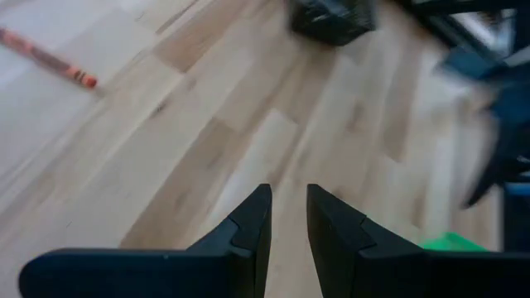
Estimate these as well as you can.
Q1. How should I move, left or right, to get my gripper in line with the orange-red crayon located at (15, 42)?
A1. left

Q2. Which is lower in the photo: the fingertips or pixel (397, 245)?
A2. pixel (397, 245)

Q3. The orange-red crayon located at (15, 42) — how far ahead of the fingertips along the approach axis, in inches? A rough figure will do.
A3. ~5 inches

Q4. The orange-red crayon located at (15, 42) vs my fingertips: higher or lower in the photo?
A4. higher

